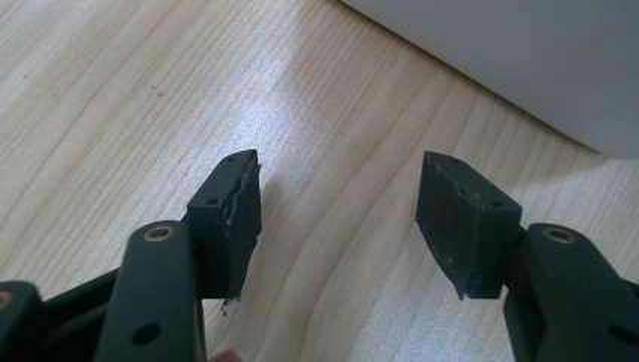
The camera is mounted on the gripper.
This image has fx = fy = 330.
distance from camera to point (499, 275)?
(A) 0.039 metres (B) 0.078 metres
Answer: B
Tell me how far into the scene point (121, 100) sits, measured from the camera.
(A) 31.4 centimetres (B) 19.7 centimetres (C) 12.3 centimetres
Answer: C
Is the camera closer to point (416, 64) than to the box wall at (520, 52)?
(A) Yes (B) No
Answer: B
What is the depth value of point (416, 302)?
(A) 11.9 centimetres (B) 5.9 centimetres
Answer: A
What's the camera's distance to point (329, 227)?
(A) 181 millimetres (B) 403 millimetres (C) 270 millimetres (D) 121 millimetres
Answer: D
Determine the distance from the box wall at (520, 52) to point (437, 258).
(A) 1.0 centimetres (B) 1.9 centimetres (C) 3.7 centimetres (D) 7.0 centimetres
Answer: D
